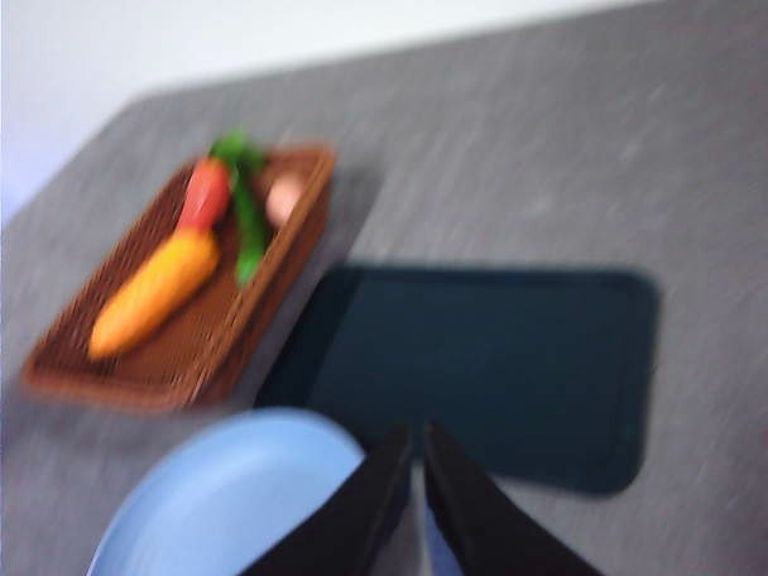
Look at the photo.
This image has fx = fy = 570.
Horizontally, is the light-blue plate at column 248, row 479 to the left or right of the gripper in the frame?
A. left
B. right

A

Choose down or up: on screen, which way is the brown wicker basket at column 197, row 373 from the light-blue plate at column 248, row 479?
A. up
B. down

A

For avoiding the brown wicker basket at column 197, row 373, which lateral direction is correct for the gripper?
A. left
B. right

B

